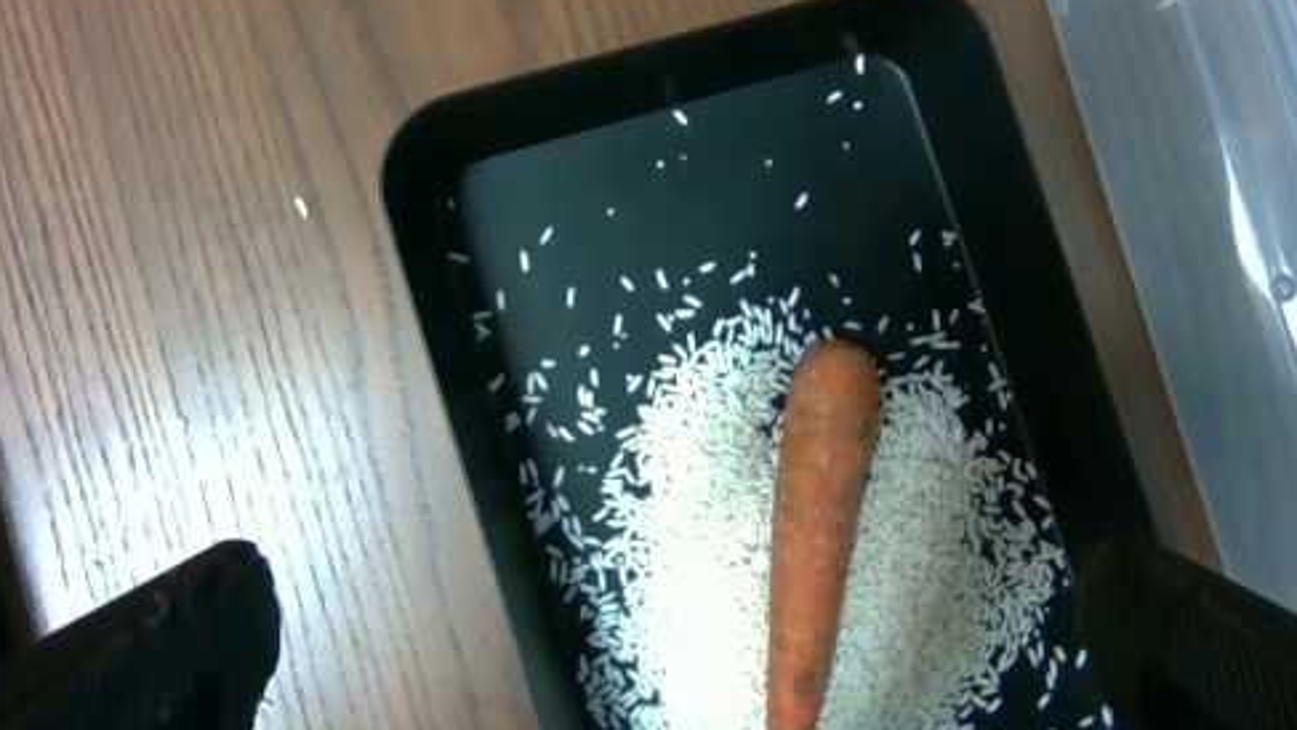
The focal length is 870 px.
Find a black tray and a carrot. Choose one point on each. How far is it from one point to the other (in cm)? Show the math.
Black tray: at (555, 145), depth: about 28.1 cm
Carrot: at (834, 384), depth: about 25.9 cm
Difference across the image: about 11.5 cm
Depth difference = 28.1 - 25.9 = 2.2 cm
Straight-line distance = sqrt(difference across the image^2 + depth difference^2) = sqrt(11.5^2 + 2.2^2) = 11.7 cm
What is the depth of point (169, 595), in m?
0.077
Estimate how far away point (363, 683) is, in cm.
26.1
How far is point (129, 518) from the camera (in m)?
0.257
